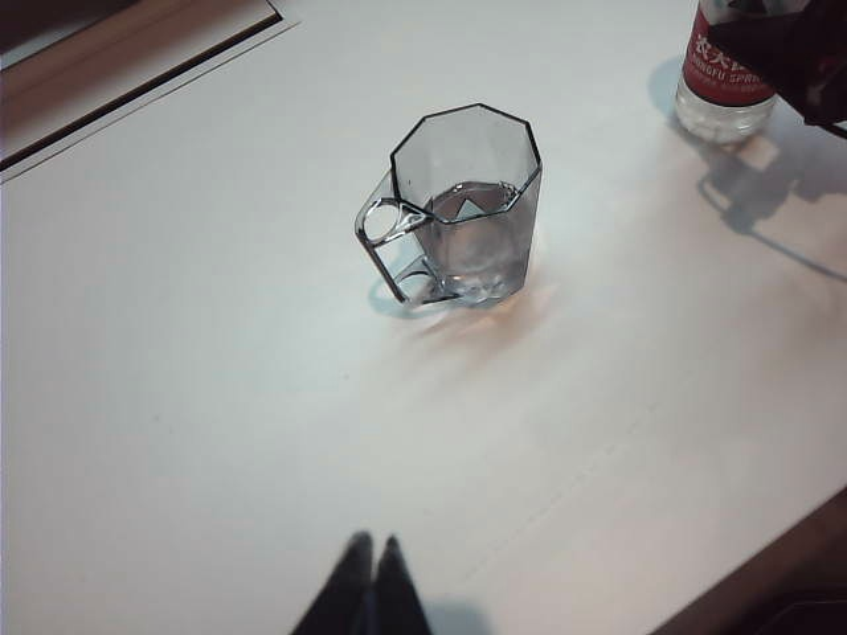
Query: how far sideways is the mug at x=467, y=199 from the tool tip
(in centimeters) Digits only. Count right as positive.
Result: +2.8
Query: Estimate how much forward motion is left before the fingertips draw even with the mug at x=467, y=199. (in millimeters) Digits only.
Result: 315
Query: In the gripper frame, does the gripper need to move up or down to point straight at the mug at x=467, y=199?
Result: down
